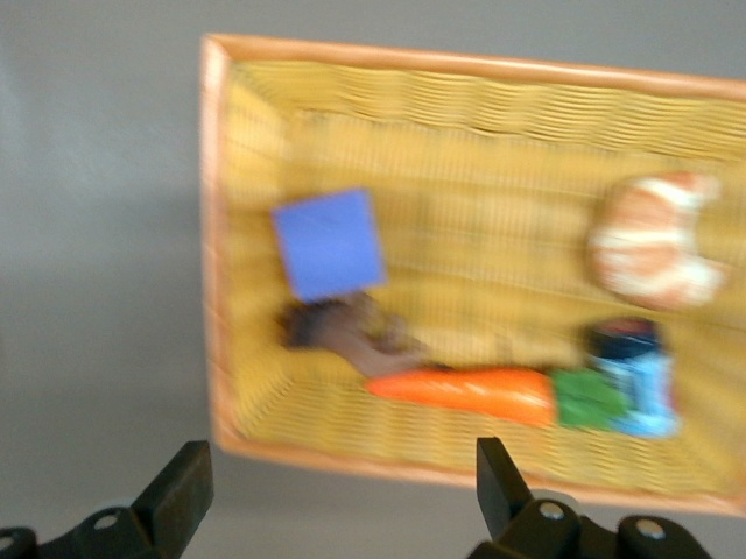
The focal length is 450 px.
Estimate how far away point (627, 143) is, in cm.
32.0
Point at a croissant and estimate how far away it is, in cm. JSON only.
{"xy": [655, 241], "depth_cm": 30.4}
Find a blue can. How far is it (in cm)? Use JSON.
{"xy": [634, 373], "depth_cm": 32.3}
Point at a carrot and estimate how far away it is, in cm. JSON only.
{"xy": [466, 390], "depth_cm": 35.7}
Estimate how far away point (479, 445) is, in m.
0.144
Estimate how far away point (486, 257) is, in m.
0.358
